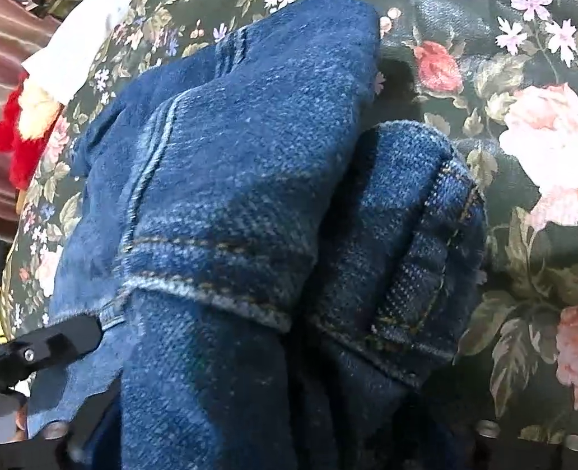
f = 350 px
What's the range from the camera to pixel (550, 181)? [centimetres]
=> 8.2
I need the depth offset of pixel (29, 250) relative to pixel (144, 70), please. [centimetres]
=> 4.3
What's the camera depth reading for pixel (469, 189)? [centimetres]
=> 6.6
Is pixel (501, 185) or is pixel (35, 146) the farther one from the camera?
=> pixel (35, 146)
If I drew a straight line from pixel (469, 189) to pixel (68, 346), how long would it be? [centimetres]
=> 17.3
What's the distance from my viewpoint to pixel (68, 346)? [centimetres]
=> 13.5
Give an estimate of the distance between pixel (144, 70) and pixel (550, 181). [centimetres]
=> 31.3
